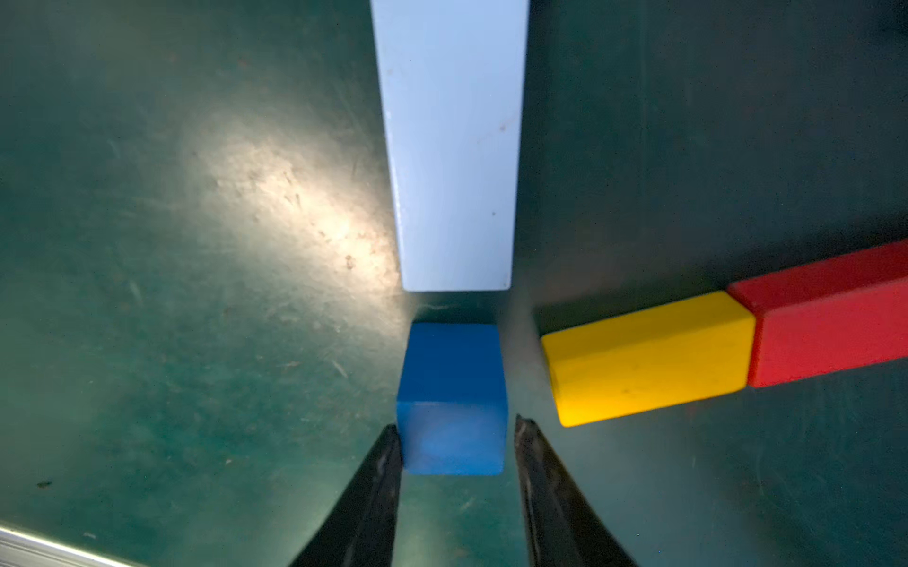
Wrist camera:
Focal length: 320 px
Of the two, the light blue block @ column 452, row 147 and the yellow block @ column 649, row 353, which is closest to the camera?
The light blue block.
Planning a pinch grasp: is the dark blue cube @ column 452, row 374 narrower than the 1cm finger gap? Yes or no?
no
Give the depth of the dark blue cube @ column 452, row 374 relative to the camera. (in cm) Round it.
The camera is 9cm from the dark blue cube @ column 452, row 374.
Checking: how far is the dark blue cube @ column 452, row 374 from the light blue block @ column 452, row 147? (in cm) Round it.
Roughly 5cm in a straight line.
